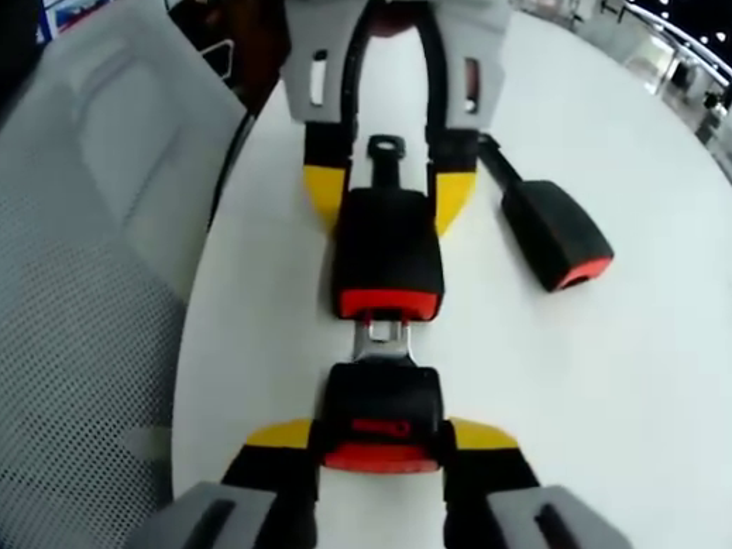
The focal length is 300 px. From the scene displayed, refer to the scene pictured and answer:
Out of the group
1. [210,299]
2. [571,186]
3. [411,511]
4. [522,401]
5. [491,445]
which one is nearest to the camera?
[491,445]

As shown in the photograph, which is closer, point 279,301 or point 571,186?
point 279,301

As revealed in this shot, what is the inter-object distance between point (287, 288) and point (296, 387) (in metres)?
0.05

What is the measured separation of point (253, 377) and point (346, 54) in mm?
156

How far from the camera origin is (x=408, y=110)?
0.25 metres

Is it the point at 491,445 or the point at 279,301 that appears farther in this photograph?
the point at 279,301

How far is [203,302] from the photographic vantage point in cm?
15.6

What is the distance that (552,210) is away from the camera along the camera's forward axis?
0.15 meters

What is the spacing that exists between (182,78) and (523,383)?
32.4cm

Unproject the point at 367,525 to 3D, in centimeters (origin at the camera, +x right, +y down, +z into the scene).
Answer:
(0.0, 11.4, 10.1)

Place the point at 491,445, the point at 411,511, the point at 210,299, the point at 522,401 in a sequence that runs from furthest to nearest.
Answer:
the point at 210,299 → the point at 522,401 → the point at 411,511 → the point at 491,445

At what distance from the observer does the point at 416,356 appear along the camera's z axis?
14.1 cm

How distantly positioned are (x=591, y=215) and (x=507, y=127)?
4.66 inches

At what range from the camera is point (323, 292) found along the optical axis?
15.9cm

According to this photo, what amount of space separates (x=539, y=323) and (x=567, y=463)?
0.08 meters

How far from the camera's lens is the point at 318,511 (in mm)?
104

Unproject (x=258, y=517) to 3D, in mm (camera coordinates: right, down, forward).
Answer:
(-24, 52, 46)

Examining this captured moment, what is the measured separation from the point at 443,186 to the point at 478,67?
0.203 ft

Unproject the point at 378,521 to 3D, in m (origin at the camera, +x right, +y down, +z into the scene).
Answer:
(0.005, 0.112, 0.102)

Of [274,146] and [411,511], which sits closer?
[411,511]

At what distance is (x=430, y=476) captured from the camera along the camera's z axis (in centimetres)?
11.2

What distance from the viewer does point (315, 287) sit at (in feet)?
0.53

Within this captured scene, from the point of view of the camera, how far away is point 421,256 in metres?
0.13
